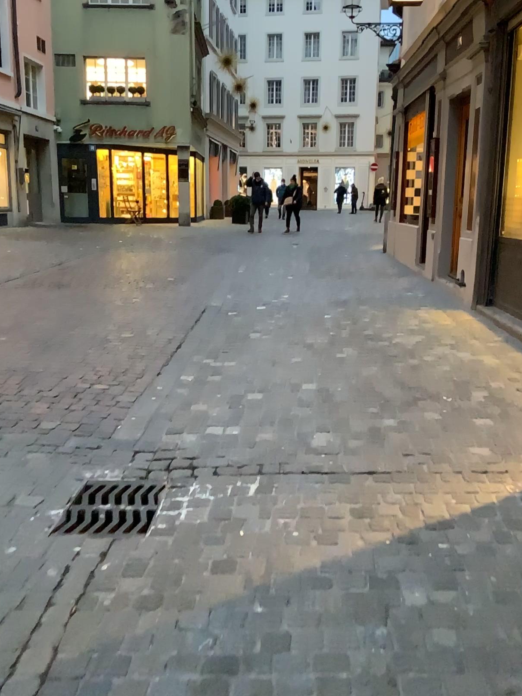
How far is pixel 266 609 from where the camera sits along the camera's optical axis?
6.88 ft

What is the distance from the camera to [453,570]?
7.48ft

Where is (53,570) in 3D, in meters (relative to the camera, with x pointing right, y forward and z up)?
(-0.70, 2.34, -0.75)

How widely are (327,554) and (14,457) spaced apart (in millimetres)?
1649

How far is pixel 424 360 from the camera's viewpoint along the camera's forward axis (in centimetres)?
493

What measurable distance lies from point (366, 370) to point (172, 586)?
9.01ft

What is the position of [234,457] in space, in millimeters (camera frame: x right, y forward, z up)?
(-128, 3318, -526)

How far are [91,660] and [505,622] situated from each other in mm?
1179

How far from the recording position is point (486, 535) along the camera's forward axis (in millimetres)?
2502

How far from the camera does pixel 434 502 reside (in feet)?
9.10

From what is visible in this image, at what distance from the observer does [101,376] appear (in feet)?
15.0

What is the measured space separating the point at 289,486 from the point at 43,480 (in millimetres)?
1080

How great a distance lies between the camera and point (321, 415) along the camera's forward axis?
387cm

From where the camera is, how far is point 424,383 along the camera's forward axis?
4.41m

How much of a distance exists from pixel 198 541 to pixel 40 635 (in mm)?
664

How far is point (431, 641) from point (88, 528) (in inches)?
52.5

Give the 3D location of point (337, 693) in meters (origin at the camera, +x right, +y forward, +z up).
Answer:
(0.19, 1.75, -0.87)

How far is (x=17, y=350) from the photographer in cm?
498
